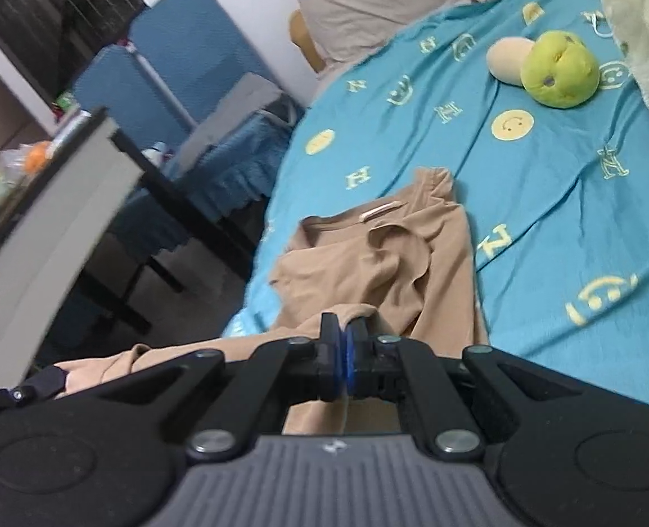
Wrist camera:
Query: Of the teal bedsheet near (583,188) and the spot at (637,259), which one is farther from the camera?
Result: the teal bedsheet near (583,188)
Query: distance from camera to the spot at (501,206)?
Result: 45.4 cm
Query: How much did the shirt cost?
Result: I can't tell the shirt's price from the photo.
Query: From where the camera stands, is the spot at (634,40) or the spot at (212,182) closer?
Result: the spot at (634,40)
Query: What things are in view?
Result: Gripper, tan shirt, blue printed bedsheet, green plush toy, blue-covered chairs, table, pillow
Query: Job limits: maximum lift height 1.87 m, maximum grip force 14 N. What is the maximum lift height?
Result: The maximum lift height is 1.87 m.
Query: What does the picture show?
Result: A black gripper is at a tan shirt lying on a bed with a blue printed sheet, with a green plush toy further back and a table and blue-covered chairs to the left.
